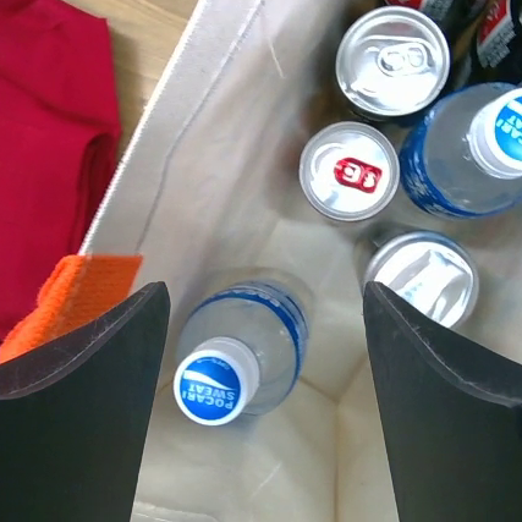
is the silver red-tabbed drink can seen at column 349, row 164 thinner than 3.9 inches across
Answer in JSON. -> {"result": true}
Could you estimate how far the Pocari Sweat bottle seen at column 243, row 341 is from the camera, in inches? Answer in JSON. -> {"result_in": 8.3}
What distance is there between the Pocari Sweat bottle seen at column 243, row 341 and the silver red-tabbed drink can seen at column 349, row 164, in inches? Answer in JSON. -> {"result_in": 4.2}
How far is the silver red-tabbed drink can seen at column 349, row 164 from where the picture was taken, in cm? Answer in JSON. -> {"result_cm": 25.1}
